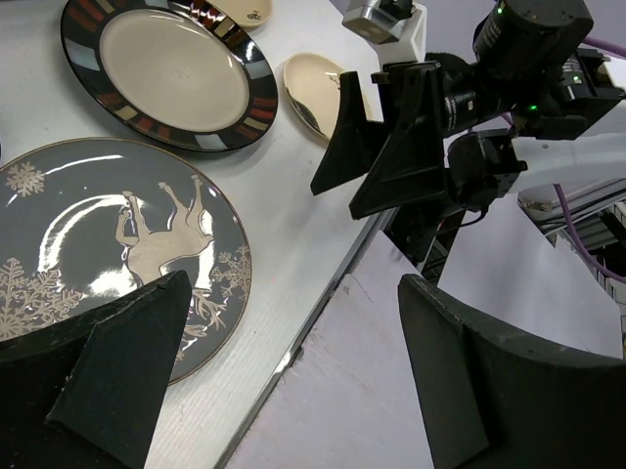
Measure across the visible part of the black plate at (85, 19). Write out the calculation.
Physical span ≈ 21.8 cm
Edges: (76, 75), (273, 75)
Span in pixels = 273 − 76 = 197 px
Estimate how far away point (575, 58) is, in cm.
34.3
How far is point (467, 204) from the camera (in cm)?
48.8
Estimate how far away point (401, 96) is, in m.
0.318
